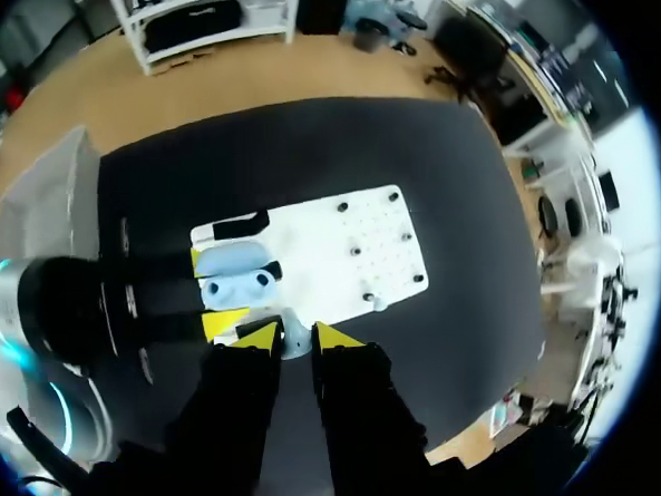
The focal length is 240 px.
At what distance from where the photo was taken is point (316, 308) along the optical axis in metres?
0.280

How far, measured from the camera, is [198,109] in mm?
1046

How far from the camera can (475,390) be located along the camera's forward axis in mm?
318

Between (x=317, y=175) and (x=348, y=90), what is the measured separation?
1.312 meters

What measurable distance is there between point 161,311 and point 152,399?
0.461 ft

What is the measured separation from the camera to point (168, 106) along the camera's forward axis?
1010 millimetres

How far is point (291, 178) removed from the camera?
0.306 m

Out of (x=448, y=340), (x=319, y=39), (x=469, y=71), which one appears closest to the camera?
(x=448, y=340)

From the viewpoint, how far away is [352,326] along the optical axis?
11.44 inches

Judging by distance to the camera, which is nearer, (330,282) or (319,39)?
(330,282)

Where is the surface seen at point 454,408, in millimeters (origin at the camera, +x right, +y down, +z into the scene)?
(228, 284, 304)

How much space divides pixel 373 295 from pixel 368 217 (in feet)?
0.339

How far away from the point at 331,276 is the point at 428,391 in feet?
0.812

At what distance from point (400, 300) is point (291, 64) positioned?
164.3 cm

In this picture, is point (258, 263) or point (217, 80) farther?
point (217, 80)

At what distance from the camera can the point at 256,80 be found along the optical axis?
3.787 ft

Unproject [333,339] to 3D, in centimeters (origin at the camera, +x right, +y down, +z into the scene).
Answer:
(0.2, 4.0, 9.8)

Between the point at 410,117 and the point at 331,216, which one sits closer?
the point at 331,216

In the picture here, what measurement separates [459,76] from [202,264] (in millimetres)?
2632

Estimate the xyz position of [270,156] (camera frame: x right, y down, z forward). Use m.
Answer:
(-0.083, -0.128, 0.306)

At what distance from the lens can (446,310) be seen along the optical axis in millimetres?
324

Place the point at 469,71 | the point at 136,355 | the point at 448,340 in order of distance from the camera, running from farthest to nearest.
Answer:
the point at 469,71 > the point at 448,340 > the point at 136,355

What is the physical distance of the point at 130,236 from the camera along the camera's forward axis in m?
0.242
